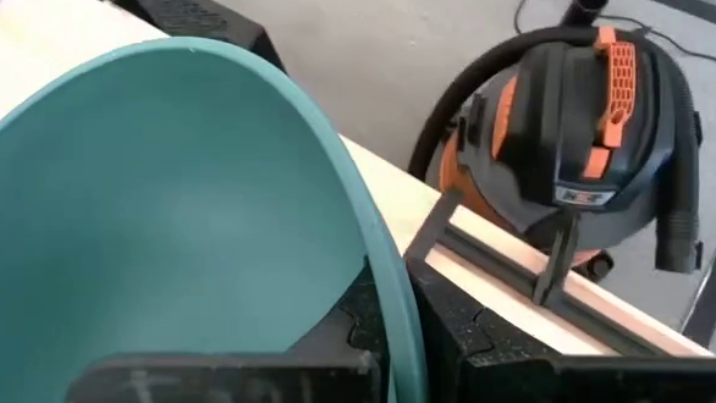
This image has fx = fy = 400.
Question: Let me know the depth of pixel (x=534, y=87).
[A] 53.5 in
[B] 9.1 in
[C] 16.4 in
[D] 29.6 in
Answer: D

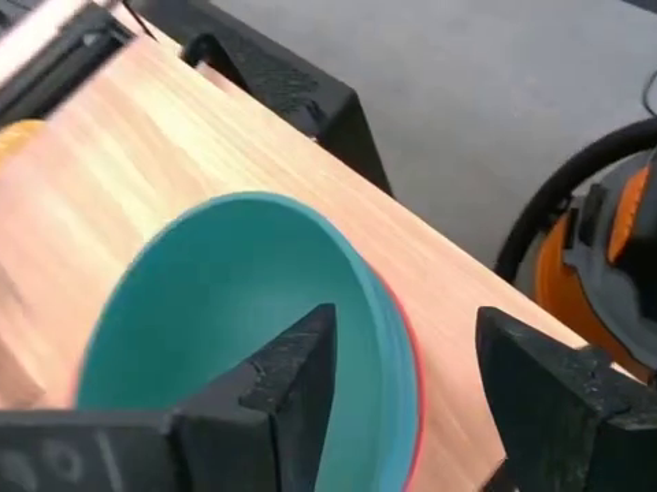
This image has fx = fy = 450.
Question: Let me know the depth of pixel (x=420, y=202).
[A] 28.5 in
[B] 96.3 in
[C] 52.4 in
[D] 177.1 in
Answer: C

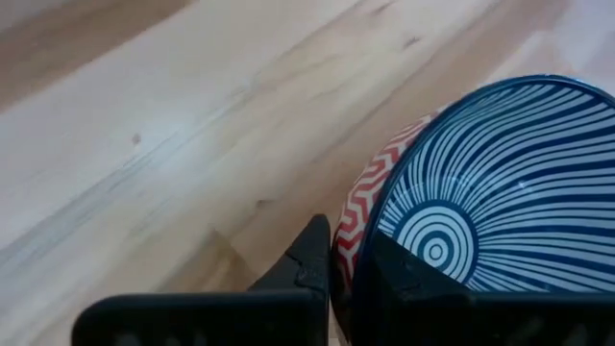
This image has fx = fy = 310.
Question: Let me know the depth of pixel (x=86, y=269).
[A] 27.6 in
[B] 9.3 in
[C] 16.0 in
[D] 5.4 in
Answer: D

